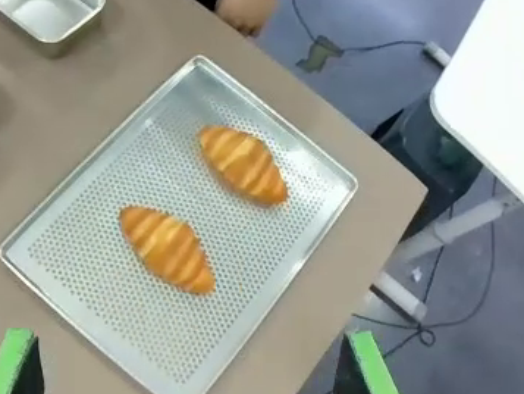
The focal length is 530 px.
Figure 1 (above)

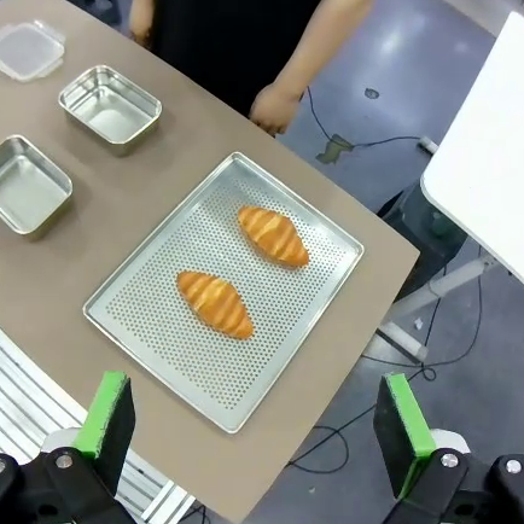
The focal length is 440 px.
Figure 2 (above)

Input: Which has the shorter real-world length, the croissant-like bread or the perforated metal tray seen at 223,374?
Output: the croissant-like bread
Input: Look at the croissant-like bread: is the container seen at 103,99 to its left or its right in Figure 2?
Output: left
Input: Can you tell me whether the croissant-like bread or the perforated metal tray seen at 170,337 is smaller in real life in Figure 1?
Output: the croissant-like bread
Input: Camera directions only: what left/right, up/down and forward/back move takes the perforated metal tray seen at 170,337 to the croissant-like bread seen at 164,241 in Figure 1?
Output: left: 0.6 centimetres, up: 12.0 centimetres, back: 0.7 centimetres
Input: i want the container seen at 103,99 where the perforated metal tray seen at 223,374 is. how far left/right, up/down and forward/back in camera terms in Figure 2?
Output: right: 25.8 centimetres, down: 49.9 centimetres, back: 13.9 centimetres
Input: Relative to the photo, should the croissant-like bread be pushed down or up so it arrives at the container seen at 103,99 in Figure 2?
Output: up
